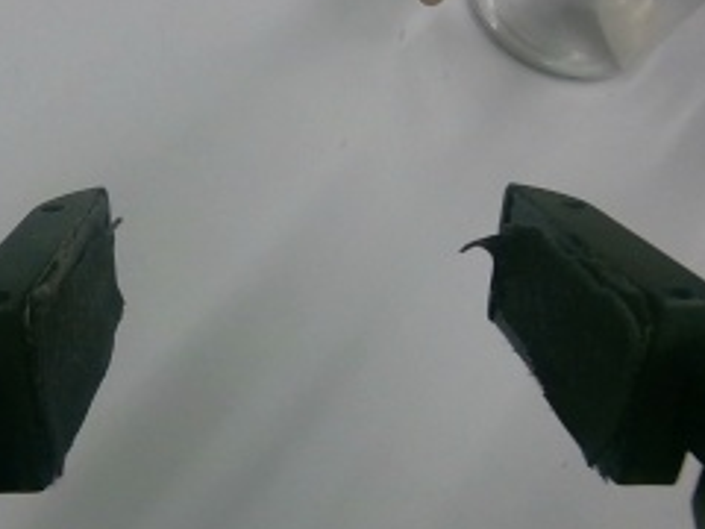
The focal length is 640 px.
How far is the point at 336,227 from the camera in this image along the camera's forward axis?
20.8 centimetres

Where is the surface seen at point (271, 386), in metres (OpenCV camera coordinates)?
(-0.024, 0.035, 0.185)

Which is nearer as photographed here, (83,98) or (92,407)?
(92,407)

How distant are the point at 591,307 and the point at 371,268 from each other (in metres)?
0.124

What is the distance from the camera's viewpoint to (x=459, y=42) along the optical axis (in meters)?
0.247

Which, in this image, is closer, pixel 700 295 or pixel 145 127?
pixel 700 295

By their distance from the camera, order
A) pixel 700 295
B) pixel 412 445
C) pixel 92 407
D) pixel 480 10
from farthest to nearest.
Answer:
pixel 480 10
pixel 412 445
pixel 92 407
pixel 700 295

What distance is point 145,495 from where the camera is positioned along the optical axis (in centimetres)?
16.6

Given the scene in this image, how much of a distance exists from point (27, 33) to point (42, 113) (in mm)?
33

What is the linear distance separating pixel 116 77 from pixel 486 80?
0.442ft

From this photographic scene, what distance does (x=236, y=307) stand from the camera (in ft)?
0.623

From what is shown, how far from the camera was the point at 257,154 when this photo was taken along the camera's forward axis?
209 mm

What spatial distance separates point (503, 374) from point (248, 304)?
8.1 cm

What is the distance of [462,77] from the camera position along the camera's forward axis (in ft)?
0.794

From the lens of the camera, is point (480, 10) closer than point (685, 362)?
No

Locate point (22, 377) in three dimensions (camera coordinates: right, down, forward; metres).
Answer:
(-0.038, 0.013, 0.069)

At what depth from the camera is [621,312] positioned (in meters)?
0.079

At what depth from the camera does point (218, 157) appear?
0.205m

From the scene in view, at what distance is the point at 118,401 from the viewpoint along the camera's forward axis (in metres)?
0.172

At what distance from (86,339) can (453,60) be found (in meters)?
0.196

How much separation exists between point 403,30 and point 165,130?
0.327 feet

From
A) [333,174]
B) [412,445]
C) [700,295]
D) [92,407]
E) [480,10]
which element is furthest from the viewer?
[480,10]

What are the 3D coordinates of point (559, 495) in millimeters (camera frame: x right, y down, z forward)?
(59, 67, 197)
